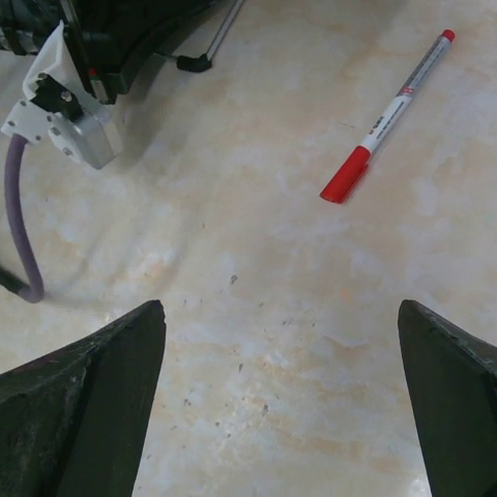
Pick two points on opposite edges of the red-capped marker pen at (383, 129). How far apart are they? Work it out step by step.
Real size ≈ 14.2 cm
Endpoints: (329, 201), (455, 35)
Apparent size = √((455 − 329)² + (201 − 35)²) = 208 px
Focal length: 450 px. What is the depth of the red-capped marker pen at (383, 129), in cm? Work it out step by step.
Depth = focal length × real size ÷ apparent size = 450 × 14.2 ÷ 208 = 30.7 cm
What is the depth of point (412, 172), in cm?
28.8
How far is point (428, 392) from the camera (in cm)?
12.1
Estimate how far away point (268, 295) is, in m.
0.29
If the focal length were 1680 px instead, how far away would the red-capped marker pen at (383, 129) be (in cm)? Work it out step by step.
Depth = focal length × real size ÷ apparent size = 1680 × 14.2 ÷ 208 = 114.7 cm
